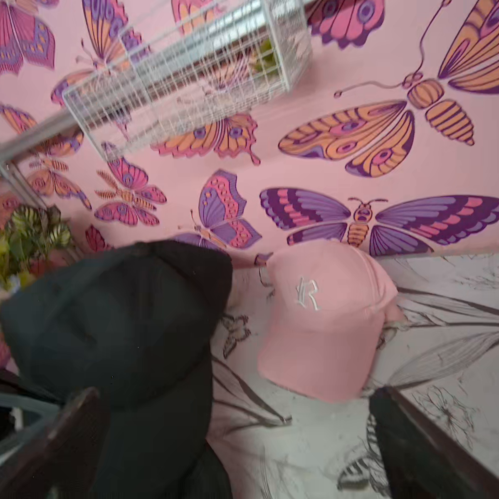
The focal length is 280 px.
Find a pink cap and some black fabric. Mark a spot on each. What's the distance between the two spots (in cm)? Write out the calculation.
Pink cap: pixel (333, 288), depth ≈ 37.0 cm
Black fabric: pixel (112, 324), depth ≈ 21.0 cm
Gap in the image plane ≈ 22.2 cm
Depth gap = 37.0 - 21.0 = 16.0 cm
Distance = √(gap in the image plane² + depth gap²) = √(22.2² + 16.0²) = 27.4 cm
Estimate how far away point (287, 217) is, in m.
0.556
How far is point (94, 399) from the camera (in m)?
0.089
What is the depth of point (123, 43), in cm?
46.6
